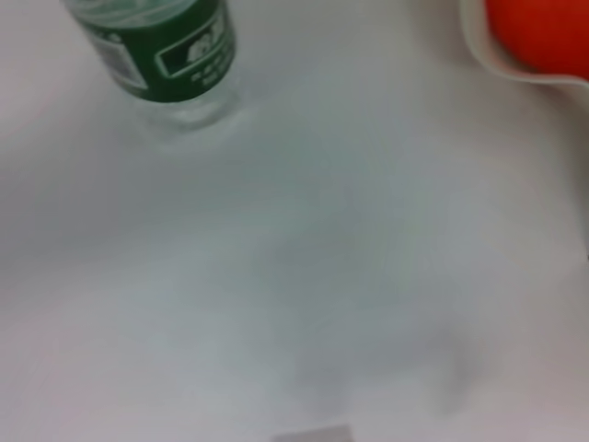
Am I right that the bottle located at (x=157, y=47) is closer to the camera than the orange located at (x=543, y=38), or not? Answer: Yes.
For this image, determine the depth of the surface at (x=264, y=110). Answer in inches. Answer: 10.7 inches.
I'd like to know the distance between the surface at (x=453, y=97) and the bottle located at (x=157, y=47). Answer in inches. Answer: 5.7 inches.
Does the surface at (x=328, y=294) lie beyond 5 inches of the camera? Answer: Yes.
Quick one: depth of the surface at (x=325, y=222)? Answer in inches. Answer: 10.1 inches.
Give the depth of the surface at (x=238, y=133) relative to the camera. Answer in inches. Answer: 10.6 inches.
